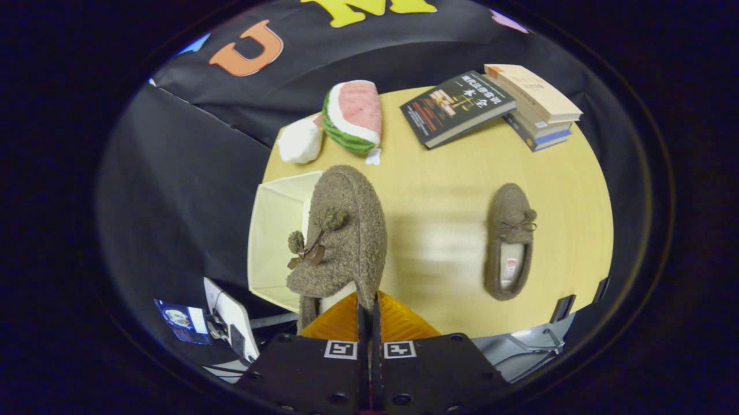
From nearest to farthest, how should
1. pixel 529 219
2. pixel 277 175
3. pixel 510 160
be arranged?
pixel 529 219 < pixel 510 160 < pixel 277 175

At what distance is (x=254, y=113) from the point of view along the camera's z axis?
2.140 ft

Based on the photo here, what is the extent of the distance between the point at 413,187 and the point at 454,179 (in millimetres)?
96

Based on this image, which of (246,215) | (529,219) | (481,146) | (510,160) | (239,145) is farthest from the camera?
(246,215)

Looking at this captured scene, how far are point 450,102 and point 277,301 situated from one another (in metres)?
0.63

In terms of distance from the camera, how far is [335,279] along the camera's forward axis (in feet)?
0.39

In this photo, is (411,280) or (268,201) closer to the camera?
(411,280)

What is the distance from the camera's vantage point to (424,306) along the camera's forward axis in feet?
1.05

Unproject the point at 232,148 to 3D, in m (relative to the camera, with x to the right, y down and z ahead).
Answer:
(-0.782, -0.394, 0.740)

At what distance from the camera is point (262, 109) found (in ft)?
2.08

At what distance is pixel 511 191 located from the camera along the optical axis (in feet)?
0.88

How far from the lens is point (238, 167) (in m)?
0.81

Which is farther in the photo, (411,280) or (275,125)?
(275,125)

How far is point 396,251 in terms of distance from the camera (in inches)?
14.93

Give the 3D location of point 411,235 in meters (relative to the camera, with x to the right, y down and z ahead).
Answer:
(0.076, 0.059, 0.376)

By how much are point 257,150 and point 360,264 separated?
1.12m

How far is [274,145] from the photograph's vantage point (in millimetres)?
697

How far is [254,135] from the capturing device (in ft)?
2.70

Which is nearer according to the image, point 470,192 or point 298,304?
point 298,304

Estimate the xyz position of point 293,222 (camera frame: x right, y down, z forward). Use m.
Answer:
(-0.214, 0.037, 0.457)

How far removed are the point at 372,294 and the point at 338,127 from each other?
405mm

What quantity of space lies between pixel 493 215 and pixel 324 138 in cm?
56.0

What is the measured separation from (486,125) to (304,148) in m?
0.50
